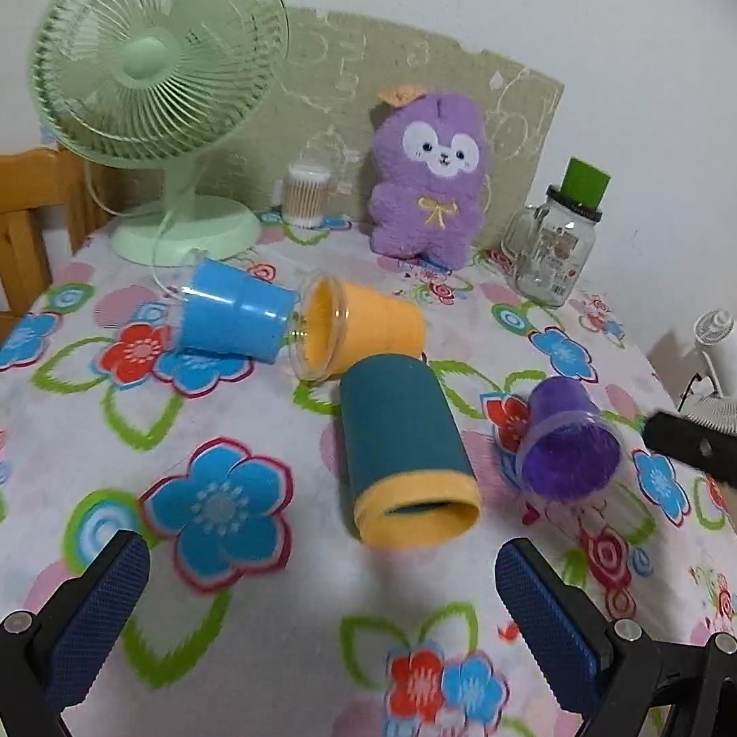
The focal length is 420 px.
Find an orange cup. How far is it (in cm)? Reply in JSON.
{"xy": [360, 334], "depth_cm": 26.2}
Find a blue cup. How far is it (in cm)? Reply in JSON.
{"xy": [235, 317], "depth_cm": 27.0}
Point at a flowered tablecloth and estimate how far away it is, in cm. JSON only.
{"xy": [248, 689], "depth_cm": 16.2}
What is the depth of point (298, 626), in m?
0.19
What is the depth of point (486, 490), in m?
0.26
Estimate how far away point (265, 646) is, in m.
0.18
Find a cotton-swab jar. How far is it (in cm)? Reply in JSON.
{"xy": [306, 192], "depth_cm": 45.4}
